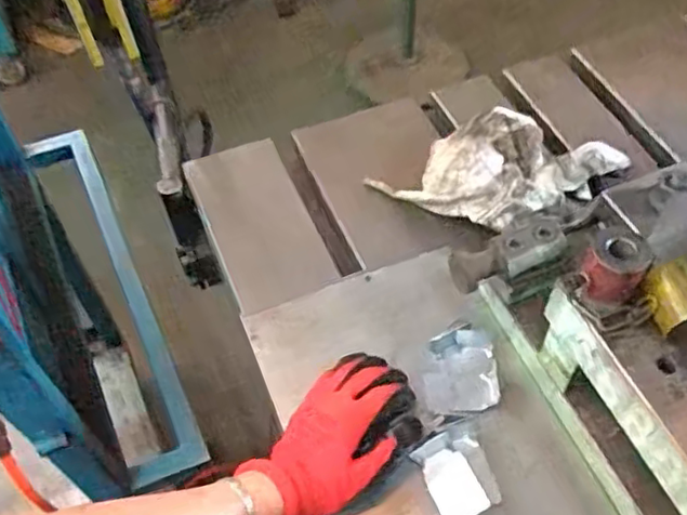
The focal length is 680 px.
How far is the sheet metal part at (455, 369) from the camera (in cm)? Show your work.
Edge pixels: (460, 323), (460, 415)
Real size ≈ 8.1 cm
Size in the image = 415 − 323 = 92 px
Distance = focal length × real size ÷ size in the image = 680 × 8.1 ÷ 92 = 59.9 cm
